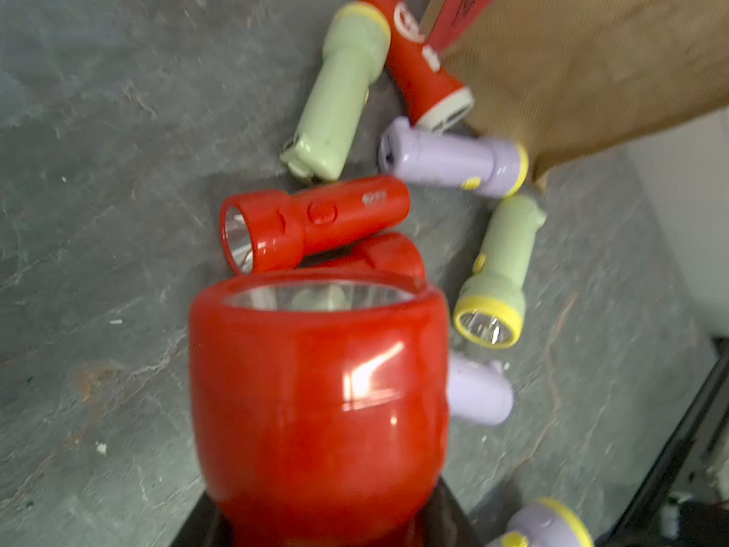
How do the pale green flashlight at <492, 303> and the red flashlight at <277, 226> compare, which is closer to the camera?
the red flashlight
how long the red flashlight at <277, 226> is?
11.8 cm
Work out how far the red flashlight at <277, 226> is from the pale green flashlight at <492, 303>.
16.1 cm
